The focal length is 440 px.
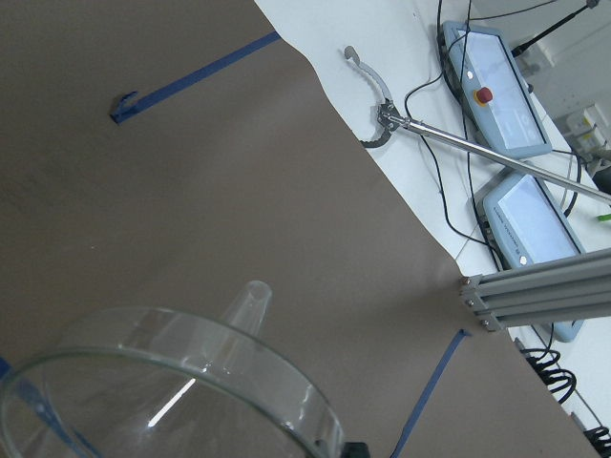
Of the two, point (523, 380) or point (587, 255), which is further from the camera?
point (523, 380)

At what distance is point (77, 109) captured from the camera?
13.28 inches

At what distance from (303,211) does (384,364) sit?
0.556 ft

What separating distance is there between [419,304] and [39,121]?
39.2 cm

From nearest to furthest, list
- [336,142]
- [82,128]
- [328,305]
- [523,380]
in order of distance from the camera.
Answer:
1. [82,128]
2. [328,305]
3. [336,142]
4. [523,380]

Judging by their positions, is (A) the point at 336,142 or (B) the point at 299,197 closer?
(B) the point at 299,197

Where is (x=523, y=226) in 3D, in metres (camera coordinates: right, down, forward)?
(0.394, -0.008, 0.800)

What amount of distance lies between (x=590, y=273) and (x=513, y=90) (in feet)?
2.16

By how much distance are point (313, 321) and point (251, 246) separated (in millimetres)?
89

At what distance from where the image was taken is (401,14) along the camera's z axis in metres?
0.84

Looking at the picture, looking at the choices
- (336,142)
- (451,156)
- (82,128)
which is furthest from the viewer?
(451,156)

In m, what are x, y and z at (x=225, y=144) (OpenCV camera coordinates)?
(-0.072, -0.079, 0.403)

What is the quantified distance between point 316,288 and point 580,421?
1.851 ft

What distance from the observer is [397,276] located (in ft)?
1.57

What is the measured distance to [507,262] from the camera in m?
0.77

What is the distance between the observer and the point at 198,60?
0.41m

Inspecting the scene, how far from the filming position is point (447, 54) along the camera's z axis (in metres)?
0.87

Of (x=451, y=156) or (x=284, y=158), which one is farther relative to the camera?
(x=451, y=156)

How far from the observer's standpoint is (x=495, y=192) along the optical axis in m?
0.80

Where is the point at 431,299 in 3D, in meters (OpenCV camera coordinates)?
(0.141, 0.077, 0.497)

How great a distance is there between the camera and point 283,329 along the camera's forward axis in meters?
0.38

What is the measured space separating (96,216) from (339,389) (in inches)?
9.84

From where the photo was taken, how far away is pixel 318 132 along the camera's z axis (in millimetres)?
470
